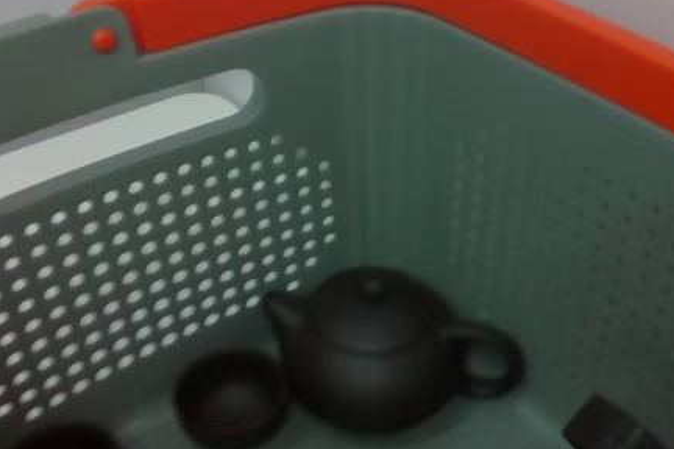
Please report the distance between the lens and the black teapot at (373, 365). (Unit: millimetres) approx. 399 mm
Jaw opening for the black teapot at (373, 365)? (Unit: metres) approx. 0.083 m
